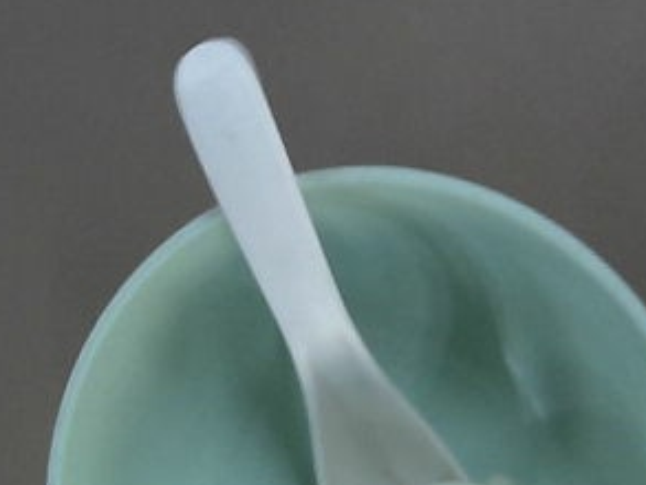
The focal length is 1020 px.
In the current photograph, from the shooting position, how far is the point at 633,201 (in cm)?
24.9

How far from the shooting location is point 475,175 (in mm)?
258

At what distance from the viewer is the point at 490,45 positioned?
26.1 cm

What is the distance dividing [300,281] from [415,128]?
5.2cm

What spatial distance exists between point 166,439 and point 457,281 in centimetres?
7.8

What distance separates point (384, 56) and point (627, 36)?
0.061 m

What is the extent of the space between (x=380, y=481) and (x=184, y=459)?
46mm

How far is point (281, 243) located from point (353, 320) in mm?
25

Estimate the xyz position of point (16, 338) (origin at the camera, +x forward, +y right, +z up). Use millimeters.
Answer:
(282, -85, -27)

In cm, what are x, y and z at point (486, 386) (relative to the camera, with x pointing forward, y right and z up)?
(24.1, 3.8, -3.4)

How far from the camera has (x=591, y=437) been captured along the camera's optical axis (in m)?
0.234

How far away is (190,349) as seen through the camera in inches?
9.63

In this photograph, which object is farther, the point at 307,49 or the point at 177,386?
the point at 307,49

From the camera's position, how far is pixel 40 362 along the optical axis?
279 millimetres

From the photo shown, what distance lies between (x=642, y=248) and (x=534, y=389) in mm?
44

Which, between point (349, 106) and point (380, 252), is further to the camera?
point (349, 106)

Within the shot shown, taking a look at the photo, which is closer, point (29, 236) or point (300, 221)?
point (300, 221)

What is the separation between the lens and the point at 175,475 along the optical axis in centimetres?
24.1

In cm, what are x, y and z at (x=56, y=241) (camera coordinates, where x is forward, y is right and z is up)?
(28.2, -7.4, 0.0)

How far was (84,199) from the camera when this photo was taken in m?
0.282

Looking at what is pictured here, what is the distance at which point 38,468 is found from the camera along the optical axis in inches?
10.88
